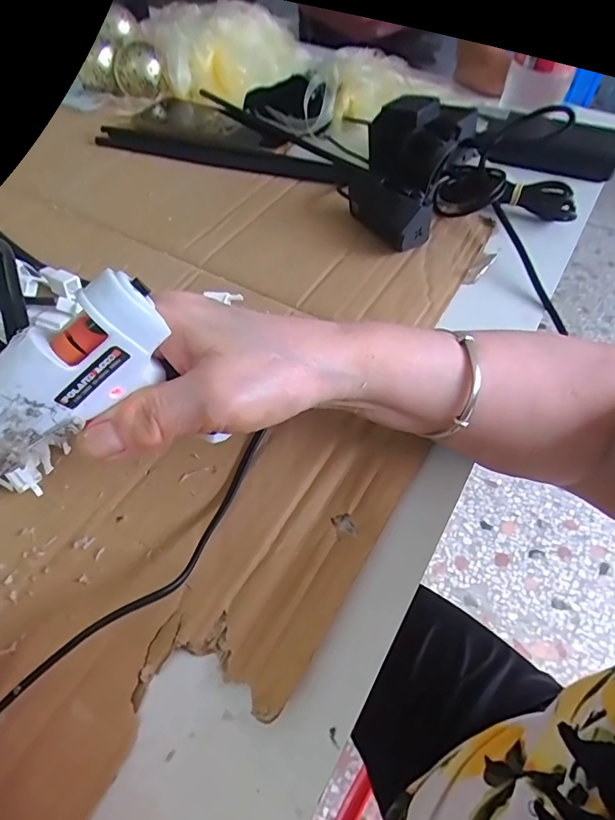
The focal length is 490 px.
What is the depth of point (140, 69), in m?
0.533
